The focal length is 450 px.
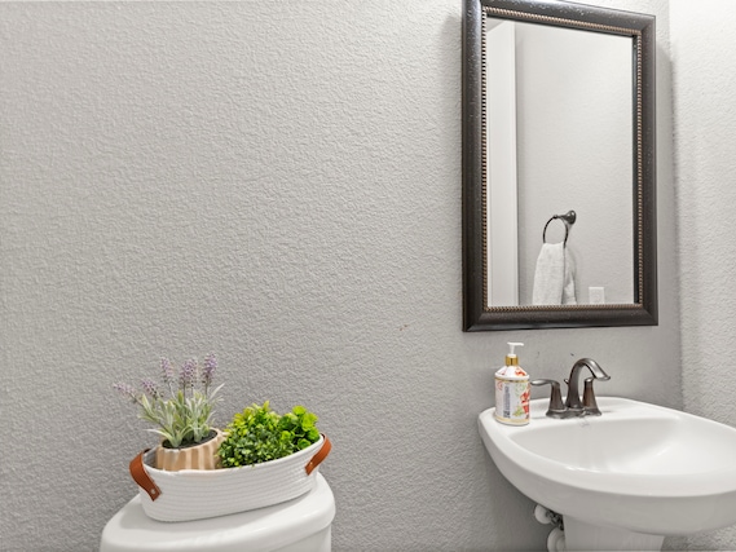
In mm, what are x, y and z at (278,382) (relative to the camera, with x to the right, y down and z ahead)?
(-203, 243, 1034)

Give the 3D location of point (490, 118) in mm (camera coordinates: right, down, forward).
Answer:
(318, -408, 1147)

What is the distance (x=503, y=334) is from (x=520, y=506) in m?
0.45

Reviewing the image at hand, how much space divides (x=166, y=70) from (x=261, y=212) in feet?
1.21

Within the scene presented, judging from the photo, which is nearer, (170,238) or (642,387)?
(170,238)

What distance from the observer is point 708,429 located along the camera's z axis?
1020 mm

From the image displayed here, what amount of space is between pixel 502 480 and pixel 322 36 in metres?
1.20

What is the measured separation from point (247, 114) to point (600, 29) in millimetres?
987

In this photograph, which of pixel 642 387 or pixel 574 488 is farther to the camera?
pixel 642 387

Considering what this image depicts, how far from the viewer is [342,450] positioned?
3.48 ft

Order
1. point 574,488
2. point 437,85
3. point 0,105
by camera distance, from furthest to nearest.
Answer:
point 437,85, point 0,105, point 574,488

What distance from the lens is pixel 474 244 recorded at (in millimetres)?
1119

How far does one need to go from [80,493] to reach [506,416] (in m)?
0.92

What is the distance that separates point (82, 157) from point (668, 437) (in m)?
1.49

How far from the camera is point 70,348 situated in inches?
36.9

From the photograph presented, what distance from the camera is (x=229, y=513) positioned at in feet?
2.53

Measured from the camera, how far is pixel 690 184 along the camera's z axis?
4.10ft

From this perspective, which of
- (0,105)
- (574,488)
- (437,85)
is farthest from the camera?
(437,85)

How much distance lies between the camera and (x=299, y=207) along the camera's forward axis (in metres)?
1.05

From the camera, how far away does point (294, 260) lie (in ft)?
3.44

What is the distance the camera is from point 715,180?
1.18m

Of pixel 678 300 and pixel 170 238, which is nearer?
pixel 170 238

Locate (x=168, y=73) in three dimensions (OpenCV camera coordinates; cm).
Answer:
(-44, -45, 100)
